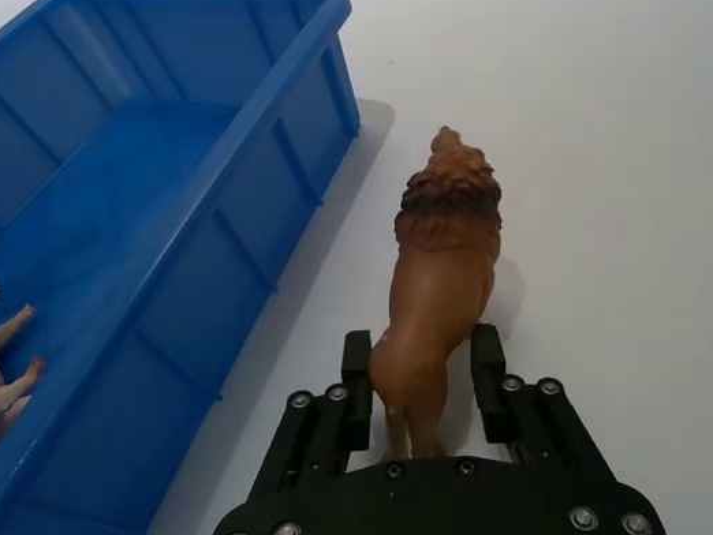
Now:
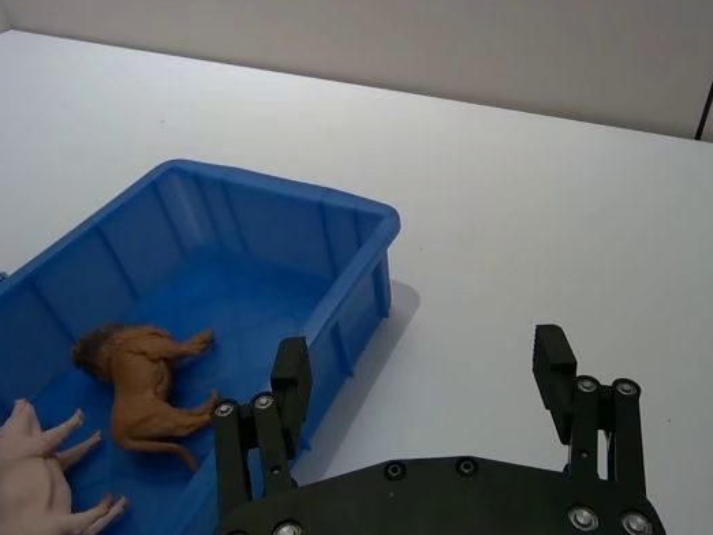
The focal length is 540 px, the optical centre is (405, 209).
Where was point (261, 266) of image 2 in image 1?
[202, 109]
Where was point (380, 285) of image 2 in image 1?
[339, 92]
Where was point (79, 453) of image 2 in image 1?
[7, 333]
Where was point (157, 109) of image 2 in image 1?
out of view
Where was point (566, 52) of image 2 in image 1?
out of view
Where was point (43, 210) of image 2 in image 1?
out of view
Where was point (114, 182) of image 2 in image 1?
hidden
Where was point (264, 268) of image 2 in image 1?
[206, 110]
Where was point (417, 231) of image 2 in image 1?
[384, 44]
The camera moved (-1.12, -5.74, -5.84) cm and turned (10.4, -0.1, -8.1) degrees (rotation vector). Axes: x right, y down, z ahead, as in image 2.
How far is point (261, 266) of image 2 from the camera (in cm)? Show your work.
In image 1: (202, 109)
Lens distortion: small
Without the rotation = (202, 109) rotated by (-10.4, 0.1, 8.1) degrees = (216, 181)
Parallax in y = 181 - 266 = -85 px
Pixels from centre = 181 - 209 = -28 px
Depth = (focal length × move down - pixels from centre × move ahead) / parallax = (540 × (-5.74) - (-28) × (-5.84)) / (-85) = (-3099.6 - 163.52) / (-85) = -3263.12 / (-85) = 38.4 cm
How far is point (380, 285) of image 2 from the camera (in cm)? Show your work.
In image 1: (339, 92)
Lens distortion: small
Without the rotation = (339, 92) rotated by (-10.4, 0.1, 8.1) degrees = (351, 184)
Parallax in y = 184 - 285 = -101 px
Pixels from centre = 184 - 209 = -25 px
Depth = (focal length × move down - pixels from centre × move ahead) / parallax = (540 × (-5.74) - (-25) × (-5.84)) / (-101) = (-3099.6 - 146) / (-101) = -3245.6 / (-101) = 32.1 cm
